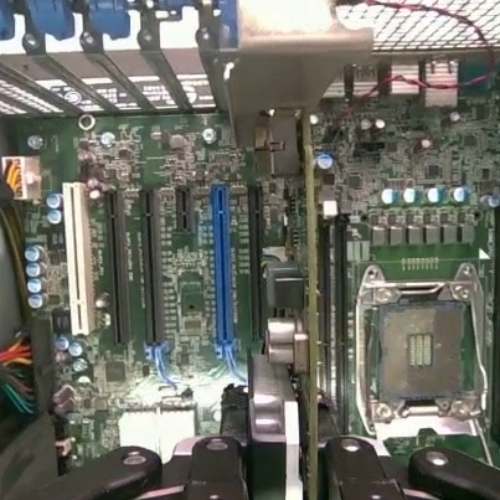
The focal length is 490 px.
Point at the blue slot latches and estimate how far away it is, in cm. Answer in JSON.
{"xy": [50, 13], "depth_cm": 15.7}
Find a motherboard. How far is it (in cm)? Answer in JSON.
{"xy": [175, 285], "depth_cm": 28.7}
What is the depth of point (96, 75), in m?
0.201
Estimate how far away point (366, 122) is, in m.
0.267
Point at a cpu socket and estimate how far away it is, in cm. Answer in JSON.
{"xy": [417, 348], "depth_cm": 28.9}
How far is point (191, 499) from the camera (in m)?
0.083
